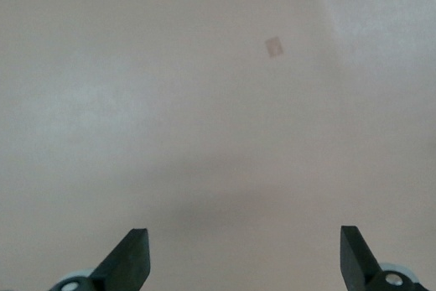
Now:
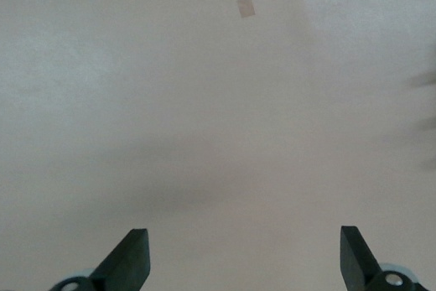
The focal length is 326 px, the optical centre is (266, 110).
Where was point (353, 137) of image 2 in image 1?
[393, 172]
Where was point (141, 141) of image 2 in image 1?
[178, 184]
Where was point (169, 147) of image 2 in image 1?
[205, 189]
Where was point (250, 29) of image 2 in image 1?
[279, 68]
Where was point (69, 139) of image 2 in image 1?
[110, 185]
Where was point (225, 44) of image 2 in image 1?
[256, 83]
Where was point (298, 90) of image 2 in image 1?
[332, 125]
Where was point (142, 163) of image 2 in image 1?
[179, 206]
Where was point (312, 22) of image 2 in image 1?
[342, 56]
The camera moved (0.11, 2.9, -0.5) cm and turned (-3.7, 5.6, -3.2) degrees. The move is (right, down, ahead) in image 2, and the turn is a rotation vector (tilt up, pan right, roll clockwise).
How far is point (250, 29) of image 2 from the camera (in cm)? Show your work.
In image 1: (279, 68)
Lens distortion: small
With the camera's turn undone = (279, 68) rotated by (3.7, -5.6, 3.2) degrees = (250, 46)
Shift in y = 46 − 29 = 17 px
Pixels from centre = 46 − 110 = -64 px
Depth = (focal length × move down − pixels from centre × move ahead) ÷ shift = (326 × 2.9 − (-64) × (-0.5)) ÷ 17 = (945.4 − 32) ÷ 17 = 913.4 ÷ 17 = 53.7 cm
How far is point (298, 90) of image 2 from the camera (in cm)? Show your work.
In image 1: (332, 125)
Lens distortion: small
With the camera's turn undone = (332, 125) rotated by (3.7, -5.6, 3.2) degrees = (299, 107)
Shift in y = 107 − 90 = 17 px
Pixels from centre = 107 − 110 = -3 px
Depth = (focal length × move down − pixels from centre × move ahead) ÷ shift = (326 × 2.9 − (-3) × (-0.5)) ÷ 17 = (945.4 − 1.5) ÷ 17 = 943.9 ÷ 17 = 55.5 cm
